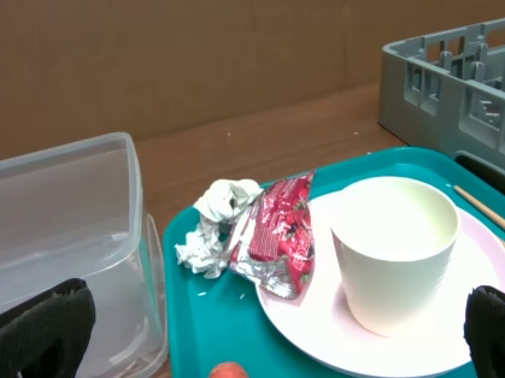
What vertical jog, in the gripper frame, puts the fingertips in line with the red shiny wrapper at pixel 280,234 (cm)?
down by 11.2 cm
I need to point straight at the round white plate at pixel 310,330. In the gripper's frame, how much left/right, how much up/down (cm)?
right by 2.1 cm / down by 14.8 cm
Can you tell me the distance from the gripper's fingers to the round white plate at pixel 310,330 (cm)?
19.0 cm
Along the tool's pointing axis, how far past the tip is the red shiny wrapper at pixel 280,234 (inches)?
7.0 in
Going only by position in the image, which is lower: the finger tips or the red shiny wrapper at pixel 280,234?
the finger tips
